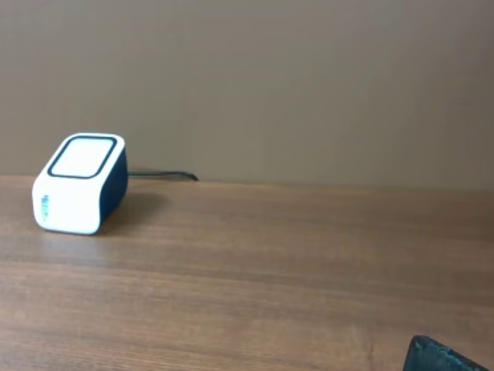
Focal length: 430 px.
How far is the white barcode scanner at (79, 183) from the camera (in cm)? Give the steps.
Physical span ≈ 11.1 cm
Opposite edges: (35, 183), (126, 183)
Span in the image = 126 - 35 = 91 px
Distance from the camera = focal length × physical span / span in the image = 430 × 11.1 / 91 = 52.5 cm
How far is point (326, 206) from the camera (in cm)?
55.2
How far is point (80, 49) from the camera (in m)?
0.588
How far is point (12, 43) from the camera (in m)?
0.601
